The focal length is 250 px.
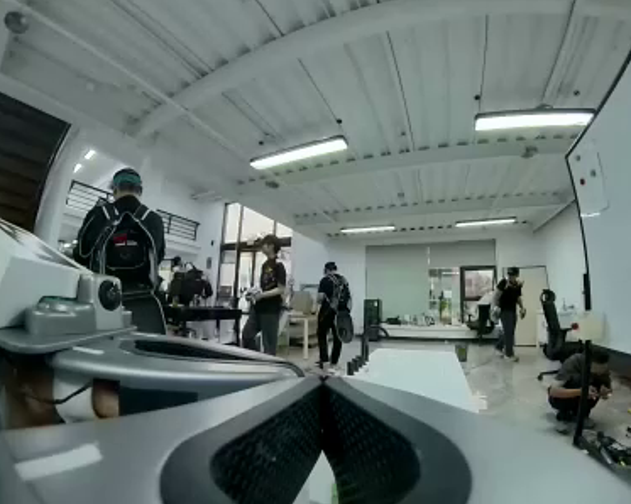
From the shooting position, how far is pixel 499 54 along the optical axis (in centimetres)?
137.7

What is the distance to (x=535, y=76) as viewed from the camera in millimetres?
1442

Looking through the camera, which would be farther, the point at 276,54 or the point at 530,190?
the point at 530,190

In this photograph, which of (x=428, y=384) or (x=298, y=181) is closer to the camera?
(x=428, y=384)

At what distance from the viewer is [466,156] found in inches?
99.48

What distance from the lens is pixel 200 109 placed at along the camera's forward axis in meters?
2.31

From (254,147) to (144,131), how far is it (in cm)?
125.4

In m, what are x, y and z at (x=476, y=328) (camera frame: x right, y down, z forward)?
(3.448, 1.645, 4.746)

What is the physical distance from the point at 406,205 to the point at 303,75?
3238 millimetres

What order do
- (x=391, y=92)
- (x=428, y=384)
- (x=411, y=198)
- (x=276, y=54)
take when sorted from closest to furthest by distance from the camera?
(x=428, y=384)
(x=276, y=54)
(x=391, y=92)
(x=411, y=198)

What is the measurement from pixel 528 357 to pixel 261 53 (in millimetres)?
5371

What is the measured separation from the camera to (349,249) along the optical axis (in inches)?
211.48

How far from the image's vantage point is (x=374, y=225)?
486.9cm

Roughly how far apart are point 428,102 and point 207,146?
8.368ft

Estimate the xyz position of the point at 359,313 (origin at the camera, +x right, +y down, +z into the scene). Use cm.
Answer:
(92.6, 130.8, 523.0)

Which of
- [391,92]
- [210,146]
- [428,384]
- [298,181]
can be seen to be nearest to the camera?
[428,384]

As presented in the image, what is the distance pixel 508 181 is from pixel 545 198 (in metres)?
1.02

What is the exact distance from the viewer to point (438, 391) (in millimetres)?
1106

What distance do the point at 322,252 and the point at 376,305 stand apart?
1.61m

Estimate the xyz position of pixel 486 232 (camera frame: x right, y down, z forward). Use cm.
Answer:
(352.1, -43.0, 463.2)

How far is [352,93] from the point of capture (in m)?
2.11

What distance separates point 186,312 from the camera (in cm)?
277.6
